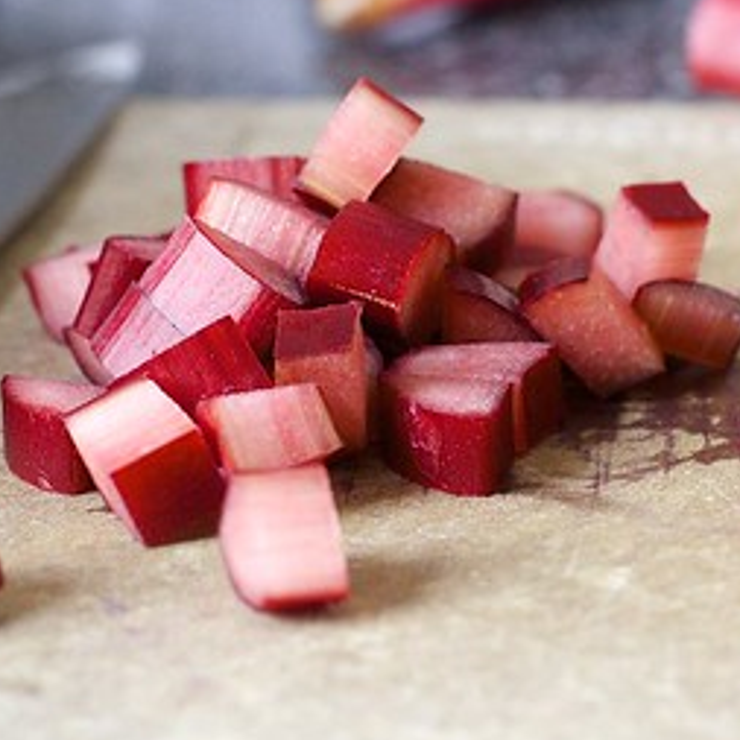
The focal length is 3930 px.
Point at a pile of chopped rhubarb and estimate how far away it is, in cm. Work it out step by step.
Position in the image: (346, 337)
Edge pixels: (7, 425), (703, 250)
Span in pixels = sqrt((703 - 7)^2 + (425 - 250)^2) = 718 px
Physical span ≈ 11.5 cm
Depth = focal length * physical span / span in pixels = 3930 * 11.5 / 718 = 62.9 cm
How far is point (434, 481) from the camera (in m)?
0.617
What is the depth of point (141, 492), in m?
0.601
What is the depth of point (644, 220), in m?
0.647
